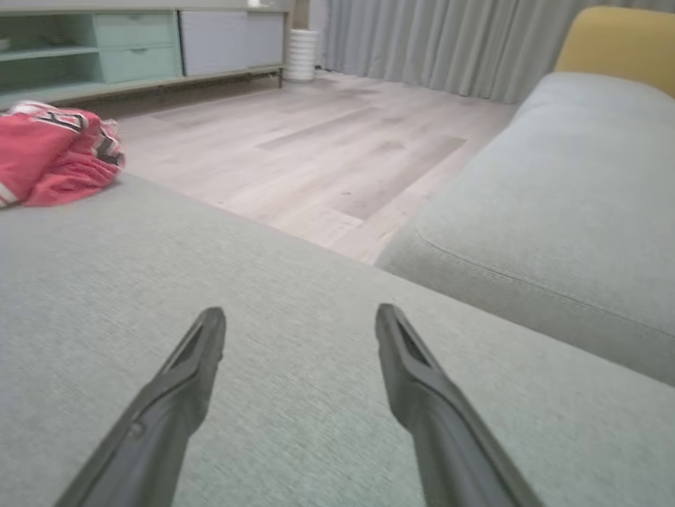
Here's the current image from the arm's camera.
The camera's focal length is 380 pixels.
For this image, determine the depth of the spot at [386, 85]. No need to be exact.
It's about 335 cm away.

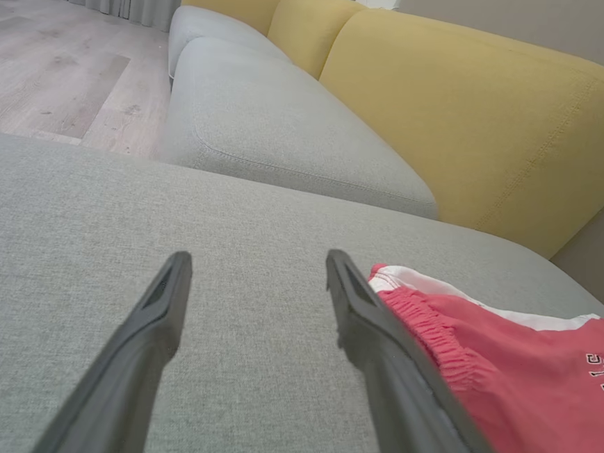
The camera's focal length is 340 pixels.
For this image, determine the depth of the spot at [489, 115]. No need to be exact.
It's about 77 cm away.

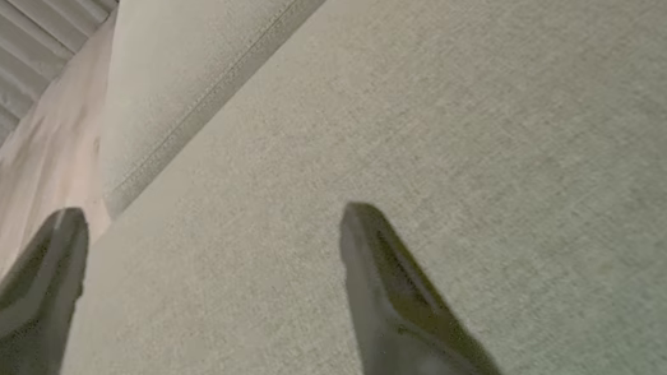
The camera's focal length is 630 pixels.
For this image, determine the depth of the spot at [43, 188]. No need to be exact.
It's about 229 cm away.

